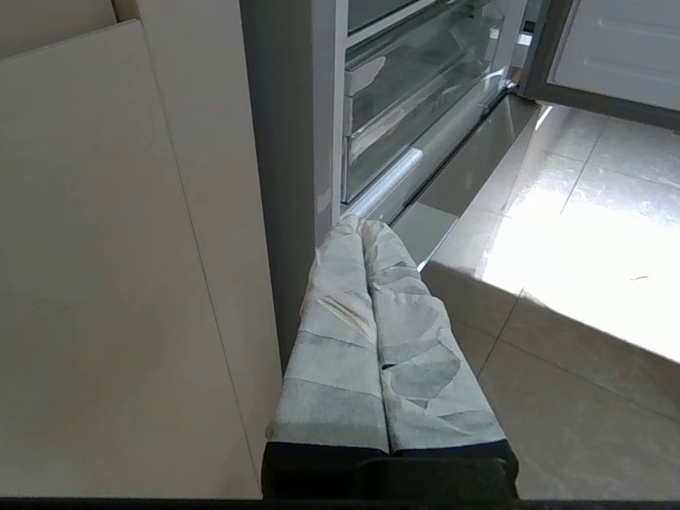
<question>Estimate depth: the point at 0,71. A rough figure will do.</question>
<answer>0.2 m</answer>
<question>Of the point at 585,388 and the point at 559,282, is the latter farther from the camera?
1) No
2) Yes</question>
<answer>2</answer>
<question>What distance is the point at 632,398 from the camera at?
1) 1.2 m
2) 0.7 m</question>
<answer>1</answer>
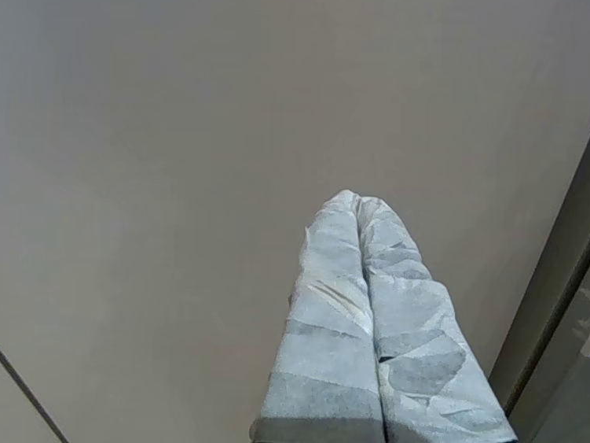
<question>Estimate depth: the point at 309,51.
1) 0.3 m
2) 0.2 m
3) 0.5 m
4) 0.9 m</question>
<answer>1</answer>
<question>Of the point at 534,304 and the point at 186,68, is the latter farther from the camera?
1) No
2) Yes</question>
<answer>1</answer>
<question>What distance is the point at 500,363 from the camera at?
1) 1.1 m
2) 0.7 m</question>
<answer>2</answer>
